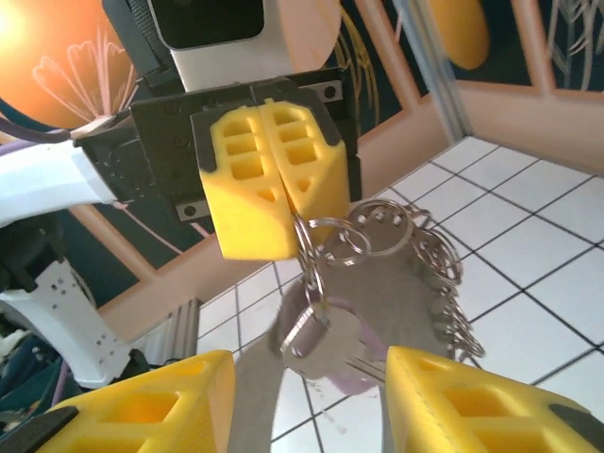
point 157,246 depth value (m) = 0.822
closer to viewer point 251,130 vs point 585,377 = point 251,130
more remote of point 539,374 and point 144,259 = point 144,259
